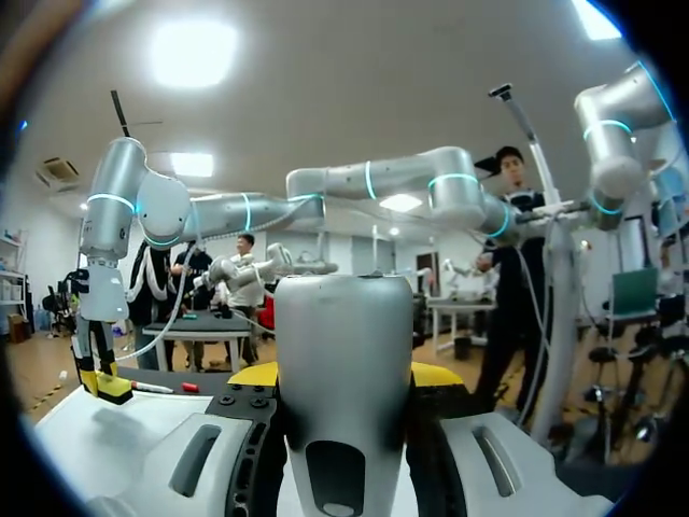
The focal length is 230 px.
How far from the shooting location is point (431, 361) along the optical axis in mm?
2721

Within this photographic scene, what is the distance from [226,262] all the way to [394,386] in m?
1.47

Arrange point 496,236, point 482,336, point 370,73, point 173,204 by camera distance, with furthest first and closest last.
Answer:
point 482,336 > point 370,73 > point 496,236 > point 173,204

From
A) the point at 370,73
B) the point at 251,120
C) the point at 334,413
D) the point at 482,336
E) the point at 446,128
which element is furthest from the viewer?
the point at 482,336

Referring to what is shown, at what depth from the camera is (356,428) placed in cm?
6.4

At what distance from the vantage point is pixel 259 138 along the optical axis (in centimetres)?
217.0

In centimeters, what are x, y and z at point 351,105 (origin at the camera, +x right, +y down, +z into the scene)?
(1.5, -154.2, 178.6)

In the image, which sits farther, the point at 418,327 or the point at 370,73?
the point at 418,327

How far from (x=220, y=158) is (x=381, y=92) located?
2142 mm

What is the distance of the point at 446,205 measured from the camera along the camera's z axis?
1.475ft

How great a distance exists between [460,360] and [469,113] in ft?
9.73

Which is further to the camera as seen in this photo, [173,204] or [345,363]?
[173,204]

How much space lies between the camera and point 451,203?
443 mm

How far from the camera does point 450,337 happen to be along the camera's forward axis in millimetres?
3823

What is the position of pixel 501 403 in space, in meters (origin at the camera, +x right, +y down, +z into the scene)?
(1.182, 1.071, 1.251)

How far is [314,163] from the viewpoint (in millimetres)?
2827

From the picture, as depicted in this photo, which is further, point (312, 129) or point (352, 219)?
point (352, 219)

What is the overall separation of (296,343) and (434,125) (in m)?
2.66

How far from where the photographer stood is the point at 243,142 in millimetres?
2184

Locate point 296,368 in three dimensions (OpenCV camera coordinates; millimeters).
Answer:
(-18, 34, 69)

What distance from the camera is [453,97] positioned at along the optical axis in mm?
1543

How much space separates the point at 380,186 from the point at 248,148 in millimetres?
2543

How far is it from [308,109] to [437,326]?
131.28 inches
